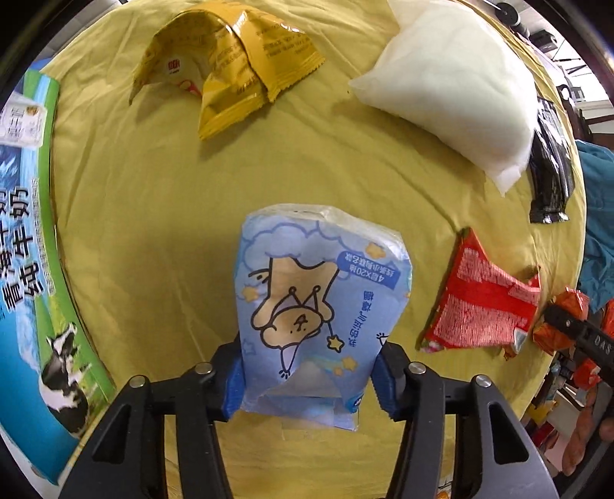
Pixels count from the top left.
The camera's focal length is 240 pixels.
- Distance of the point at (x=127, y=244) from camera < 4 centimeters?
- no
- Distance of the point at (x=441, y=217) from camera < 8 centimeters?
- no
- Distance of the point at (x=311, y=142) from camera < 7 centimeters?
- no
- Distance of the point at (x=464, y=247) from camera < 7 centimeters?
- no
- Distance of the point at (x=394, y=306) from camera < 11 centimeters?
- yes
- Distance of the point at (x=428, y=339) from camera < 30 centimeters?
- yes
